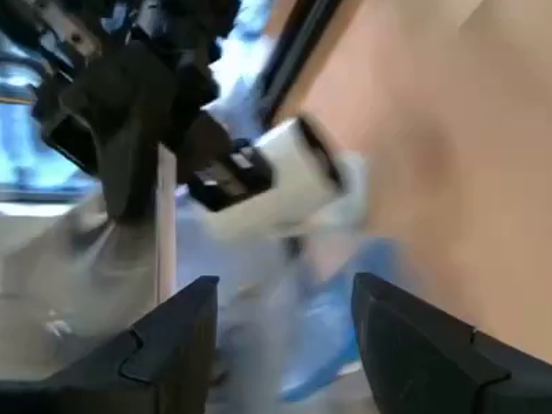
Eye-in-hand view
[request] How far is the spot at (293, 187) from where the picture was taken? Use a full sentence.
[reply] The z-distance from the camera to the spot at (293, 187) is 18.3 in.
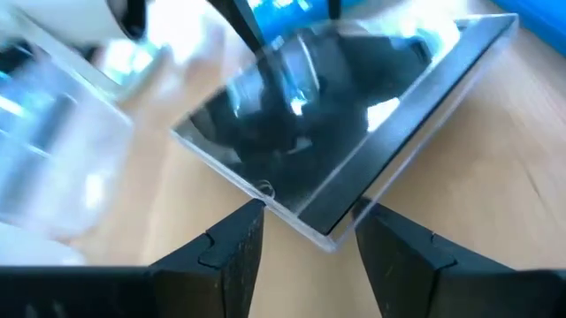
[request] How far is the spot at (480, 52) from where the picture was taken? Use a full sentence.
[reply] The z-distance from the camera to the spot at (480, 52) is 4.8 in.
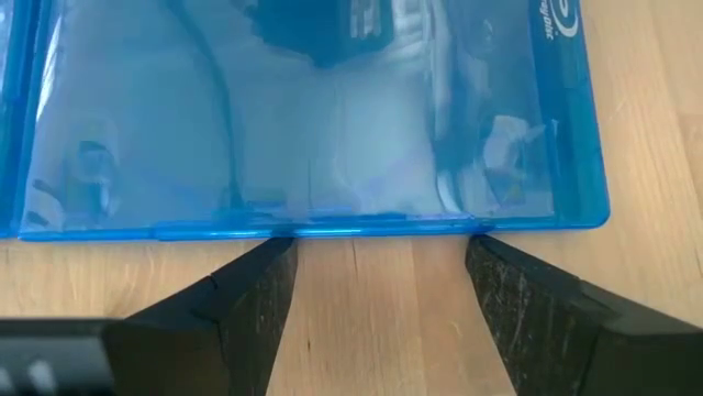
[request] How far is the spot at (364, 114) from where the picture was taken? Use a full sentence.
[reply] The z-distance from the camera to the spot at (364, 114) is 4.3 in.
